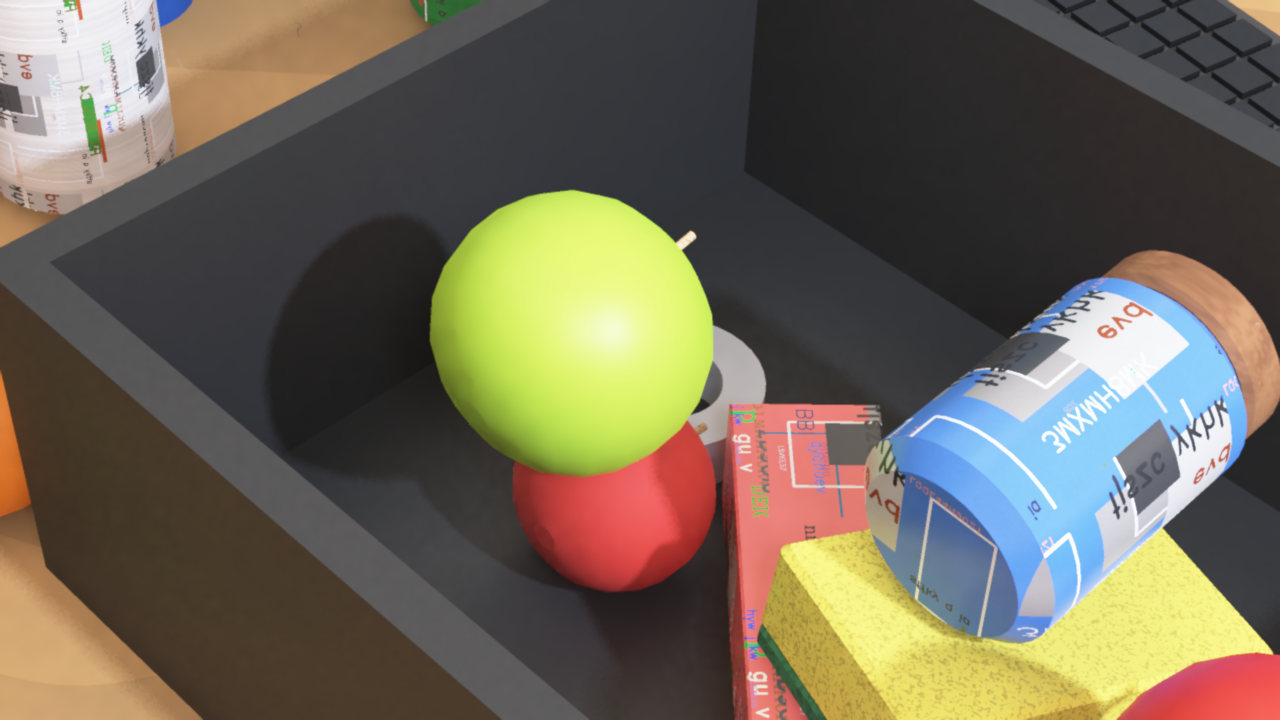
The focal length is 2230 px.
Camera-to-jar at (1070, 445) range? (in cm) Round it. roughly 52 centimeters
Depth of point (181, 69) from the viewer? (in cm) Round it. roughly 84 centimeters
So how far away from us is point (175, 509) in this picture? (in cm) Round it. roughly 56 centimeters
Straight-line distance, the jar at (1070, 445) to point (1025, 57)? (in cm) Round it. roughly 19 centimeters
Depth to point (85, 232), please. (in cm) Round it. roughly 59 centimeters
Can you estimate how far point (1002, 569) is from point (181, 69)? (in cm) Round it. roughly 44 centimeters
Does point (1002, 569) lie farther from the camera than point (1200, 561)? nope
